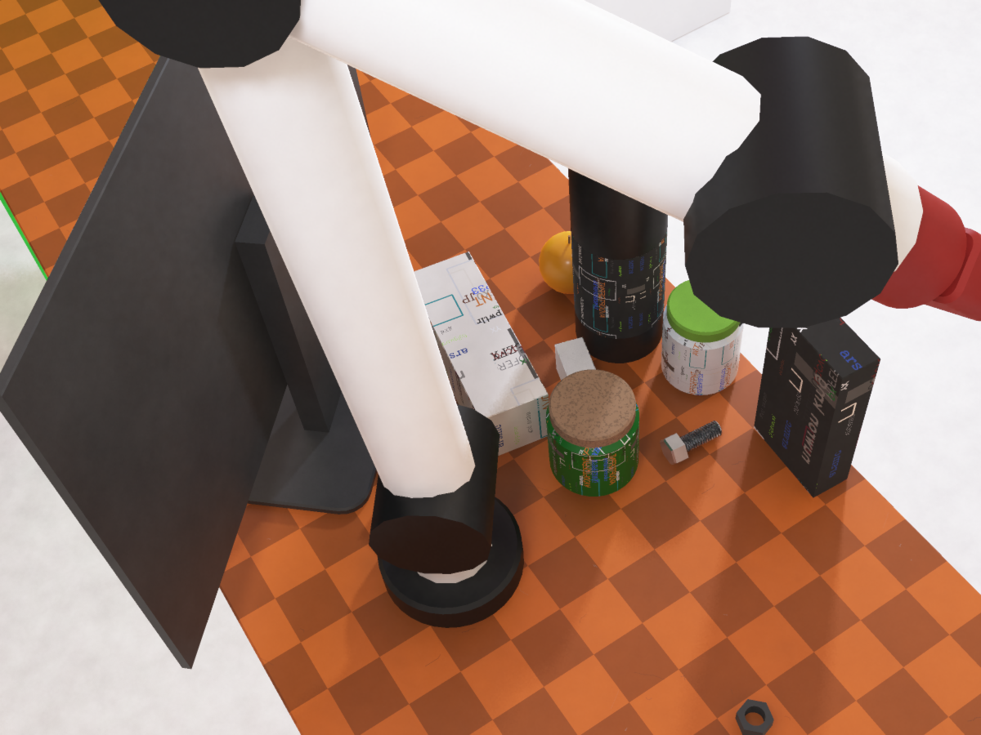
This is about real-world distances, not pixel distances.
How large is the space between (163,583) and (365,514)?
266 mm

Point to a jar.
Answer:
(593,433)

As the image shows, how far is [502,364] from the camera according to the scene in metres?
1.15

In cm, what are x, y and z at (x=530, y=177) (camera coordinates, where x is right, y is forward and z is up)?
(4.5, 139.2, 21.3)

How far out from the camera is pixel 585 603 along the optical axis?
1.08 meters

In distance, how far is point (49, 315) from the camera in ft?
2.37

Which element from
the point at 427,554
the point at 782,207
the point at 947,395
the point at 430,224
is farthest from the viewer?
the point at 947,395

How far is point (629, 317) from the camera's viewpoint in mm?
1171

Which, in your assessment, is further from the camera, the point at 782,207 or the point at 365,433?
the point at 365,433

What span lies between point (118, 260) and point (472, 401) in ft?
1.35

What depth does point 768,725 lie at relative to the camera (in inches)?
38.85

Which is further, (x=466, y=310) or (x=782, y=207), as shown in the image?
(x=466, y=310)

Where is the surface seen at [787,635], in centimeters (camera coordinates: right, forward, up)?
(25.0, 104.5, -22.6)

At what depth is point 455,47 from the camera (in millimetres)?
564

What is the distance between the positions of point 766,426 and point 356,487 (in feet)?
1.26

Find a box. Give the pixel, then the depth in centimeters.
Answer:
[815,399], 103.0 centimeters

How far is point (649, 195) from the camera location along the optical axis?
1.949 ft

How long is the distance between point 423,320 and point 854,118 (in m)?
0.34

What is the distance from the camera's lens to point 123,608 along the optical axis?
2118 mm
